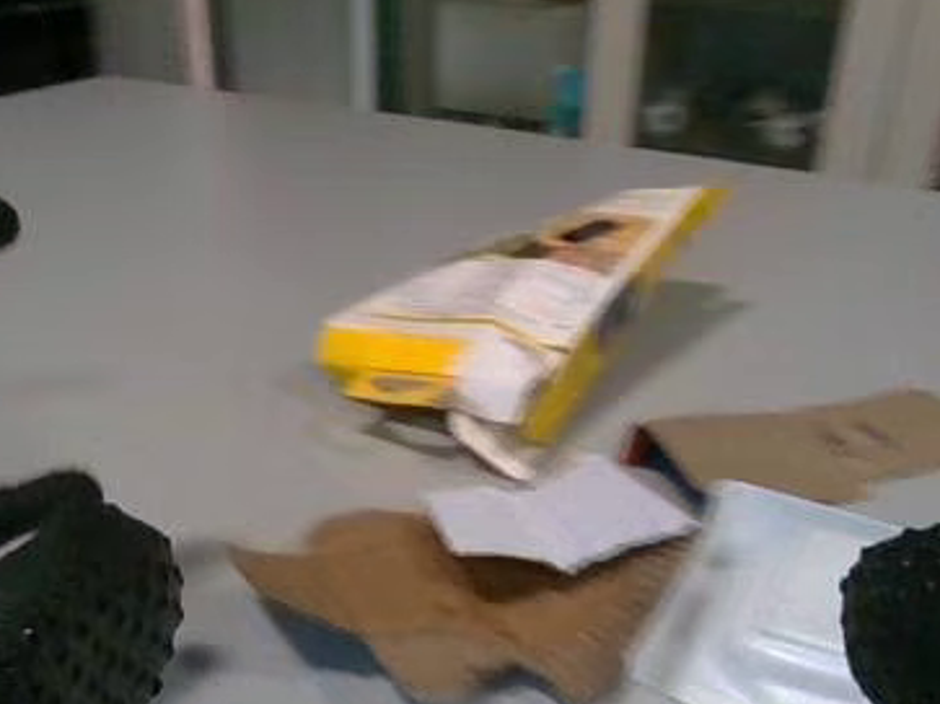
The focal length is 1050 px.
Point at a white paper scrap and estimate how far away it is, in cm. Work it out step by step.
Pixel: (565, 513)
Endpoints: (445, 547), (667, 494)
Size in the image = √((667 - 445)² + (547 - 494)²) = 228 px
Physical size ≈ 7.0 cm
Distance from the camera = focal length × physical size / size in the image = 1050 × 7.0 / 228 = 32.2 cm
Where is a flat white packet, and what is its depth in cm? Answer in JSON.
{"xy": [801, 674], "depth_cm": 25.0}
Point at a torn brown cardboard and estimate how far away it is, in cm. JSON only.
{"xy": [454, 594], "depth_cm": 30.4}
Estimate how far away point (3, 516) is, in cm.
23.8
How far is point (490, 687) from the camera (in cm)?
28.4
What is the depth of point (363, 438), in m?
0.404
